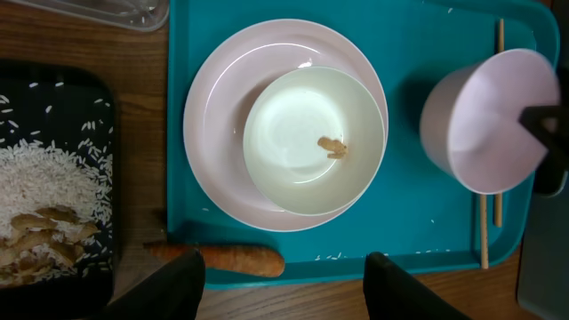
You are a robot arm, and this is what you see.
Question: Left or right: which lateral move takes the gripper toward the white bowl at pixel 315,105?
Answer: right

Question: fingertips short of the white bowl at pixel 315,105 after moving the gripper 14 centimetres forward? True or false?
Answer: true

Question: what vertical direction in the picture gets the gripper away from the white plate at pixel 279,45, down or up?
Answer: down

